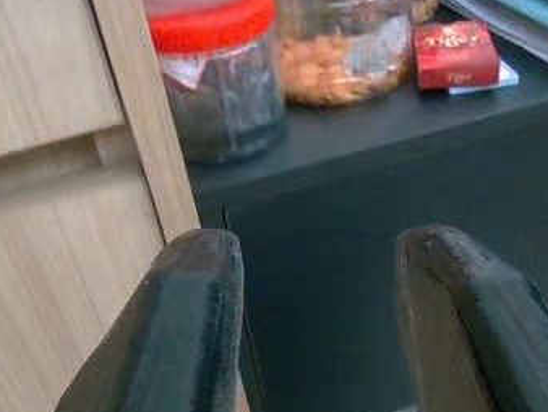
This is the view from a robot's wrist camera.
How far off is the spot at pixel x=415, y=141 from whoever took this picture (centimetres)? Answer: About 48.6 cm.
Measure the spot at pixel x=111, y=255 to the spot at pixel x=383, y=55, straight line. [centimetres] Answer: About 34.9 cm.
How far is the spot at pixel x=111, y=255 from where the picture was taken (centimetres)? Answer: About 25.6 cm.
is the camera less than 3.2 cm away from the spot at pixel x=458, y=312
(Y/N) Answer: N.
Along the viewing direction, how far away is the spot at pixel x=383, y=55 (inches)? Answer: About 21.1 in.
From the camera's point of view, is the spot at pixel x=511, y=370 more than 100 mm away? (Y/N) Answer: N.
